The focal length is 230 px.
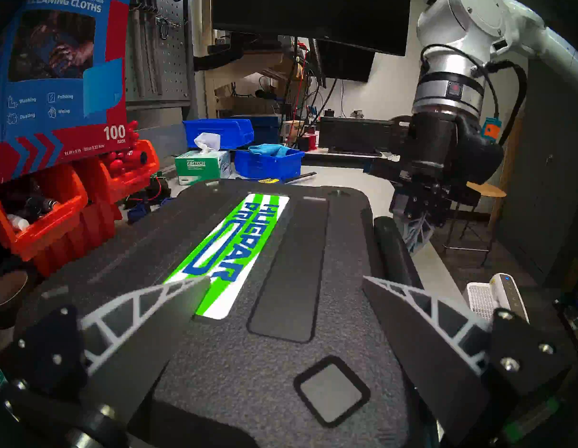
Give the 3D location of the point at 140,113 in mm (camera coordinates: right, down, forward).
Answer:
(-393, -291, 552)

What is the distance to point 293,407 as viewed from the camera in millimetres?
67

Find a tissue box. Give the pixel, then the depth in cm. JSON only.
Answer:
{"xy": [202, 168], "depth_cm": 58.7}

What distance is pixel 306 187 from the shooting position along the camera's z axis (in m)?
0.245

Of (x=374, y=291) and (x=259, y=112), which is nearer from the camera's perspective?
(x=374, y=291)

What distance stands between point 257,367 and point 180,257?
3.29 inches

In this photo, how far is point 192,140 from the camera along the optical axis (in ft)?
2.164

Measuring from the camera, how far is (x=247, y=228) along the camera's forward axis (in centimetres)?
17.2

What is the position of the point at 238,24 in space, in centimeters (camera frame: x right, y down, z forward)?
(-12.1, -47.7, 48.3)

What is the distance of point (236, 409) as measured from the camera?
65mm

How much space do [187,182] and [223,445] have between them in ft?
2.058

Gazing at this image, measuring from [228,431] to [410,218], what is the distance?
9.35 inches

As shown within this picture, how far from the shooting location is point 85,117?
8.37 inches

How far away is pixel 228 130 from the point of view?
631 millimetres

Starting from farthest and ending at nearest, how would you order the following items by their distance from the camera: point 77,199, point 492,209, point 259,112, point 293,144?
point 492,209
point 259,112
point 293,144
point 77,199

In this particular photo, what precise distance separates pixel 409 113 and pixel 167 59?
2.240 meters

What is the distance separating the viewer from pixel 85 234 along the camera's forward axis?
311 millimetres

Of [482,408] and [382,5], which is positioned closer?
[482,408]
